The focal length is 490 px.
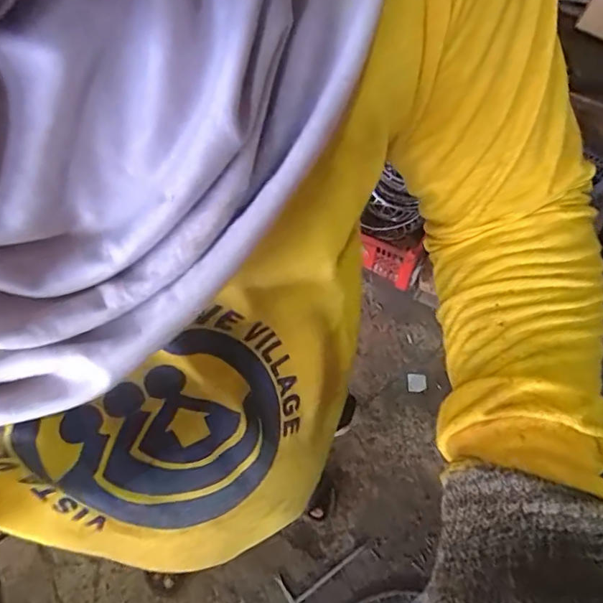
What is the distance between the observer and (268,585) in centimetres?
113.4

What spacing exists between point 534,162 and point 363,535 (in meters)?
1.14

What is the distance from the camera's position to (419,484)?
1256mm

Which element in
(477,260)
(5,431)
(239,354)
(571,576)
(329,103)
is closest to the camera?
(329,103)

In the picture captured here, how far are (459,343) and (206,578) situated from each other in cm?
111.0

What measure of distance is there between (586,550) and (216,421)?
17.6cm

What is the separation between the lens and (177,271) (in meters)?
0.16

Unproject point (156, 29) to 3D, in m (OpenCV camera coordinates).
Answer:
(-0.042, -0.079, 0.142)

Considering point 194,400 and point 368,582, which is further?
point 368,582

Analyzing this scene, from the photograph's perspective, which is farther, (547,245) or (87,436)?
(547,245)

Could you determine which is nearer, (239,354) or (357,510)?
(239,354)

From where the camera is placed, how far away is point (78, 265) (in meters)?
0.16

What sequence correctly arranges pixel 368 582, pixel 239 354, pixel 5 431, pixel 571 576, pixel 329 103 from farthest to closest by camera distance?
pixel 368 582, pixel 239 354, pixel 5 431, pixel 571 576, pixel 329 103

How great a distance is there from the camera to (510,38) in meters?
0.22

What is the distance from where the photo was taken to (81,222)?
172mm

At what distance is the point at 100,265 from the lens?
161mm

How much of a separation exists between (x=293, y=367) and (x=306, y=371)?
11 mm

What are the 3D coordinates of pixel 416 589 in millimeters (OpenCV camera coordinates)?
(267, 671, 1143)

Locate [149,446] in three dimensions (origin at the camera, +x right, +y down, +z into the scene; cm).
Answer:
(-8.1, 7.7, 25.7)

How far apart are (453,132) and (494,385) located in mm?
122

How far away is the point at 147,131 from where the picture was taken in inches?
6.24

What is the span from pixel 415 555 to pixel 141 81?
1.27 m

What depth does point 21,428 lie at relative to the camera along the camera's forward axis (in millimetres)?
212
